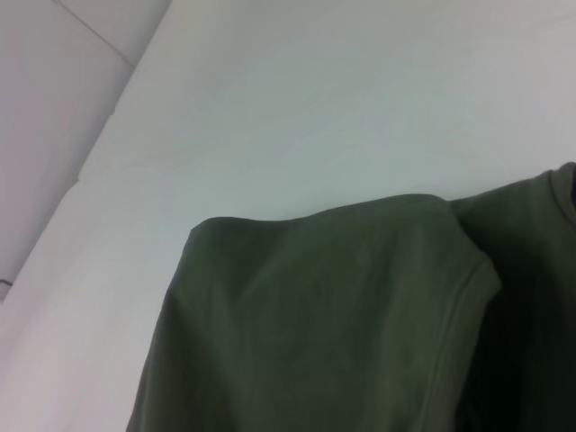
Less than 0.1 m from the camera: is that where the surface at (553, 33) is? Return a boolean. False
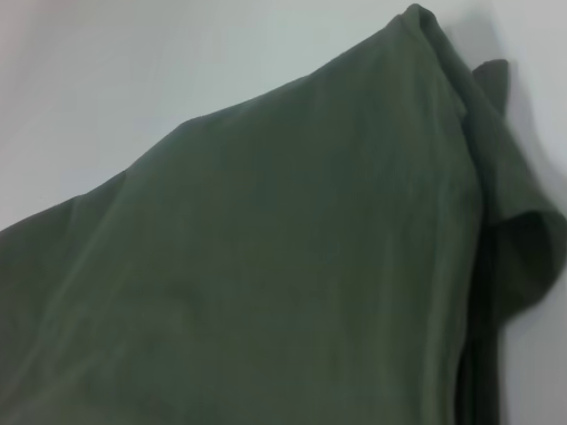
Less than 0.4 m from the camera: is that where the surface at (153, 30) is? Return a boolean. False
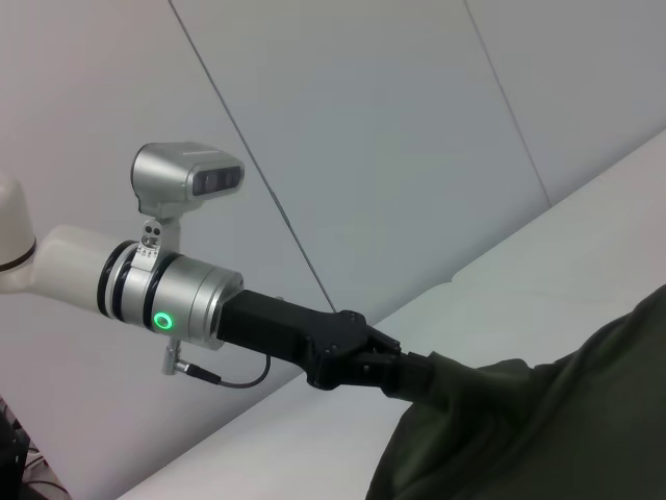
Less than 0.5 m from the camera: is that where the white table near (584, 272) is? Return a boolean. False
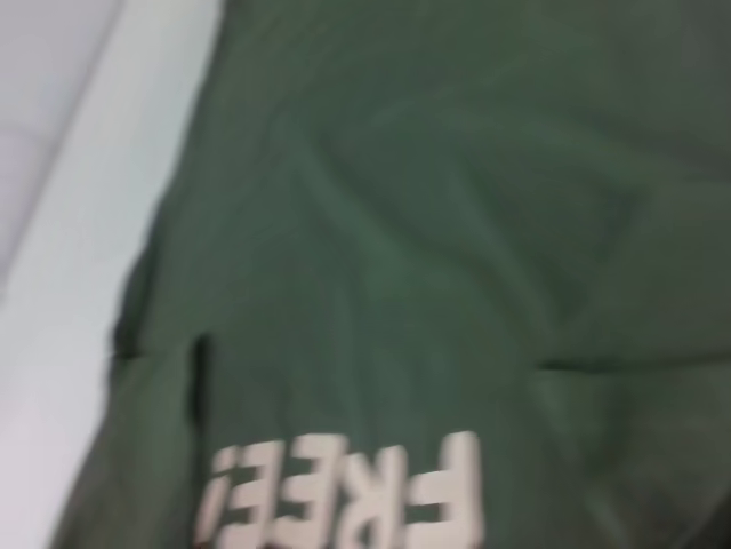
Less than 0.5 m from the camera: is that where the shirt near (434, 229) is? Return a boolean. True
